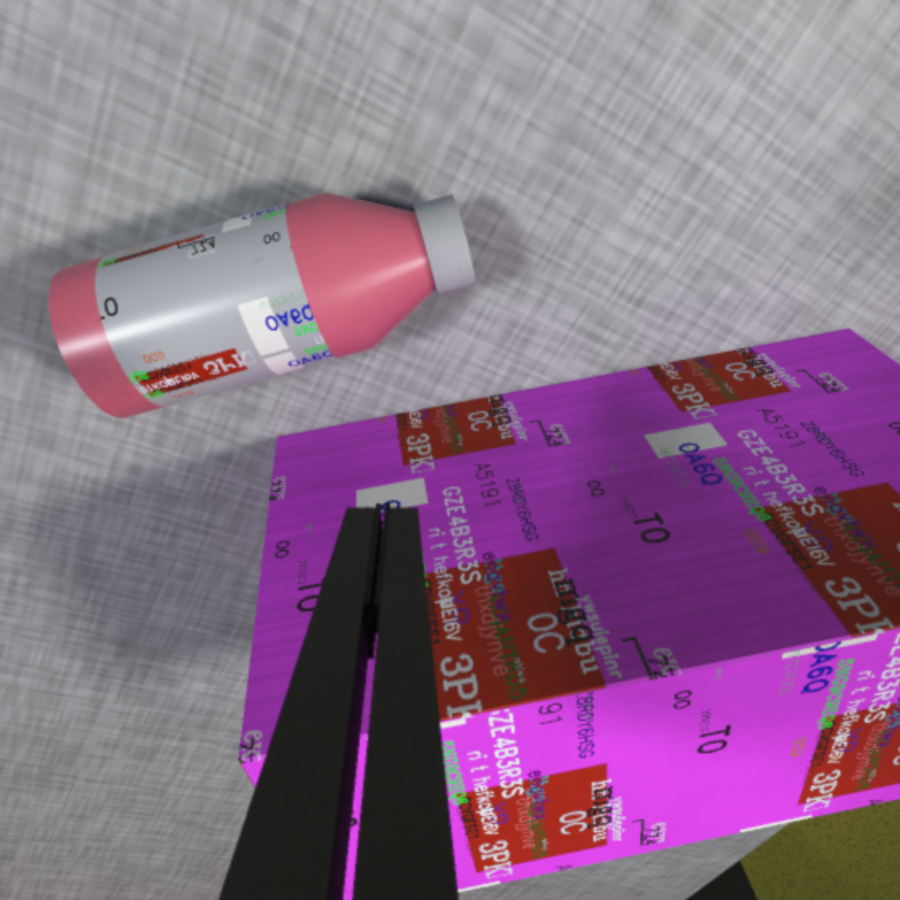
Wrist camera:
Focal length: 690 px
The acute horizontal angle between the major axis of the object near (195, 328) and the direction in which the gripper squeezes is 14°.
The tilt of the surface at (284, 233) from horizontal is 59°.
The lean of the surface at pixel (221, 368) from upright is 68°.
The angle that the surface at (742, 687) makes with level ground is 0°.
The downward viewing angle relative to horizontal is 54°.
